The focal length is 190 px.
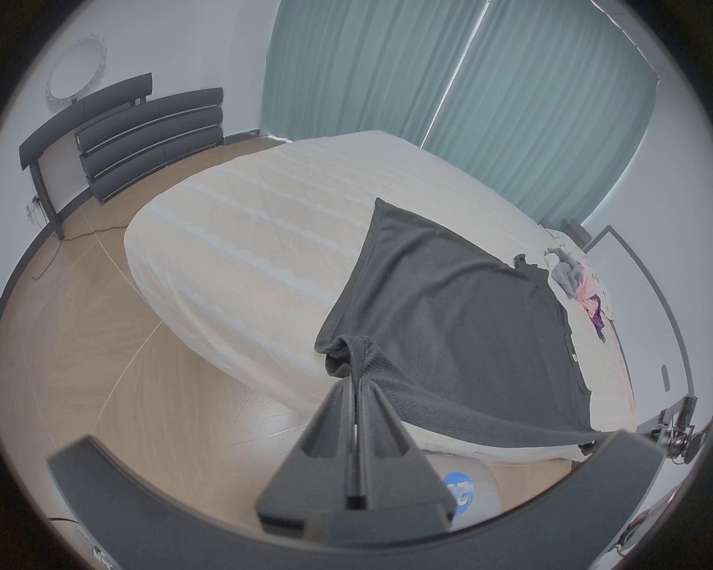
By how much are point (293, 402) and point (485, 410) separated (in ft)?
0.89

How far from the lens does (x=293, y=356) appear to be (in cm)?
18.6

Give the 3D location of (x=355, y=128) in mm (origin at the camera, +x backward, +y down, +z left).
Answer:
(-1410, -1374, 3)

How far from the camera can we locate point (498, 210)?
2.412 feet

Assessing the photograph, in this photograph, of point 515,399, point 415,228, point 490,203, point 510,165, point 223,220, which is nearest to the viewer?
point 515,399

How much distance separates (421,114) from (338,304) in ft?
5.65

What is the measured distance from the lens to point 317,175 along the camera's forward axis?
38.7 cm

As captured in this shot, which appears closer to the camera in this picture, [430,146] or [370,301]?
[370,301]

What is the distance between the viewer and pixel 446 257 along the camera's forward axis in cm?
32.1

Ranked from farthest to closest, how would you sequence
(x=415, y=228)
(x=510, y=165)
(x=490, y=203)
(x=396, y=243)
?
(x=510, y=165) > (x=490, y=203) > (x=415, y=228) > (x=396, y=243)

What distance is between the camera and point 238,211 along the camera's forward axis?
9.88 inches

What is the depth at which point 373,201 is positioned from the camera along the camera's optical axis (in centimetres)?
37.6

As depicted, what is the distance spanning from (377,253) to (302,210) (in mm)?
141

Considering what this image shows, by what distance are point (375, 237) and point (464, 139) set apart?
1.58 meters

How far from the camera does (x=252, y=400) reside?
452mm

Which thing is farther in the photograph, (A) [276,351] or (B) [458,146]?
(B) [458,146]

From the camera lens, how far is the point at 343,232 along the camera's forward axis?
0.937ft

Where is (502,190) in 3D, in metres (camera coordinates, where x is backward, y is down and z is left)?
(-1.287, -0.806, -1.249)

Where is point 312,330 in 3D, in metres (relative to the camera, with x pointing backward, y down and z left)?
(-0.192, 0.047, 0.045)

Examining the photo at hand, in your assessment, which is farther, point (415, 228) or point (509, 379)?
point (415, 228)

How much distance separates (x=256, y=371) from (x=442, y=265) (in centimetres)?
32.6

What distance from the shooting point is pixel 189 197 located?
0.777 feet

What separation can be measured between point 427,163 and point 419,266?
79.1 cm
